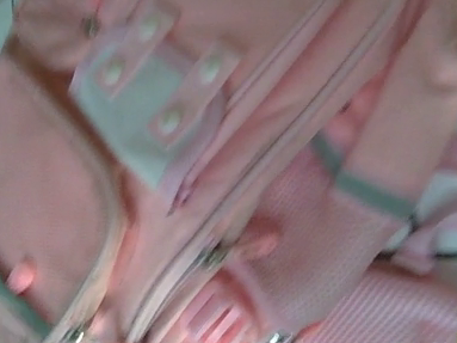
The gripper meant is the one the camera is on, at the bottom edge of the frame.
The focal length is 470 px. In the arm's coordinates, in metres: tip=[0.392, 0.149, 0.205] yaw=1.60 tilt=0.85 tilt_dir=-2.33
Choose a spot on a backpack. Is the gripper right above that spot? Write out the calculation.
Backpack: pixel (189, 139)
Going straight down, the gripper lands at: (453, 258)
Offset right in the picture: about -0.094 m
Offset up in the picture: about 0.062 m
Picture right, in the arm's axes = (cos(yaw), sin(yaw)) = (cos(1.60), sin(1.60)) = (-0.029, 1.000)
Picture up, in the arm's axes = (-sin(yaw), cos(yaw)) = (-1.000, -0.029)
Move = offset right * picture right + offset up * picture up = -0.094 * (-0.029, 1.000) + 0.062 * (-1.000, -0.029) = (-0.059, -0.096) m
Target = tip + move = (0.392, 0.149) + (-0.059, -0.096) = (0.333, 0.053) m
Length of the move = sqrt((-0.059)^2 + (-0.096)^2) = 0.113 m
Lined up (within 0.02 m)? 0.113 >= 0.02, so no
